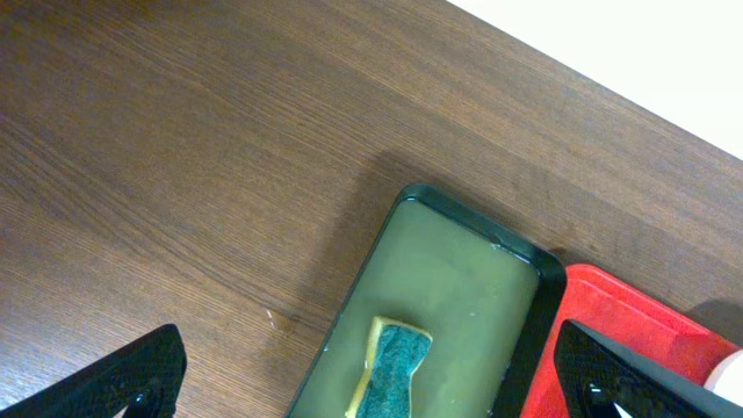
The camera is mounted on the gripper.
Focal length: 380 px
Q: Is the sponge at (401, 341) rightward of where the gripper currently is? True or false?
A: True.
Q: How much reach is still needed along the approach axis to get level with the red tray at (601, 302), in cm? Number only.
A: 25.3
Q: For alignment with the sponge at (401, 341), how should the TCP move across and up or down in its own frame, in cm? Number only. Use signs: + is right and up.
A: [+2.6, -18.6]
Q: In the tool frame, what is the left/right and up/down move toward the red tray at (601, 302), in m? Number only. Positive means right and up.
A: [+0.251, -0.199]
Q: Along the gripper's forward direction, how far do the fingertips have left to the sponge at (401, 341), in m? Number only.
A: 0.184
